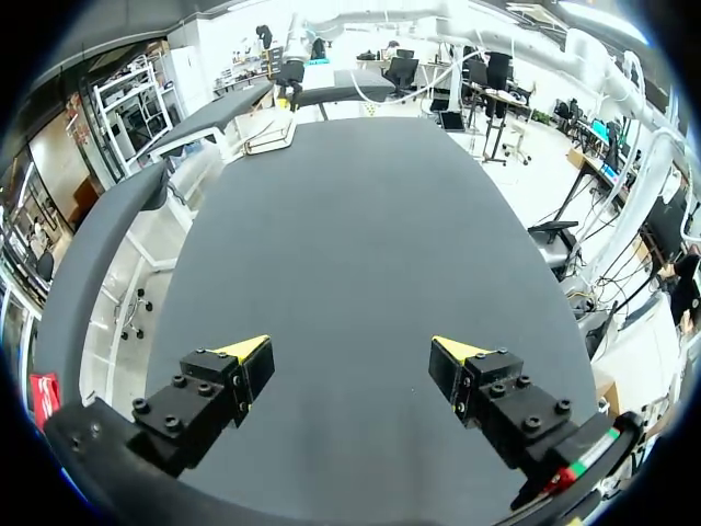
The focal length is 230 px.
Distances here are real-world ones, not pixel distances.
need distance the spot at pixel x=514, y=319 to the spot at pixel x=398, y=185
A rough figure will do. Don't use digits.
Three hundred thirty millimetres.
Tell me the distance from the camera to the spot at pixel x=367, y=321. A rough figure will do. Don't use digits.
Two hundred eighty-two millimetres.
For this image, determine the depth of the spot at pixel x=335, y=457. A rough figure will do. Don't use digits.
One hundred eighty-two millimetres.
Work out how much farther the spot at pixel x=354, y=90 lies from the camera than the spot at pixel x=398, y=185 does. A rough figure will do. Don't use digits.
Seven hundred eighteen millimetres.
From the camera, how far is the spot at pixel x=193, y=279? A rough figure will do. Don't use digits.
Three hundred thirty-four millimetres.
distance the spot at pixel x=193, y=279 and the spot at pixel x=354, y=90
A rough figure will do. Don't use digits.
One thousand four hundred five millimetres.
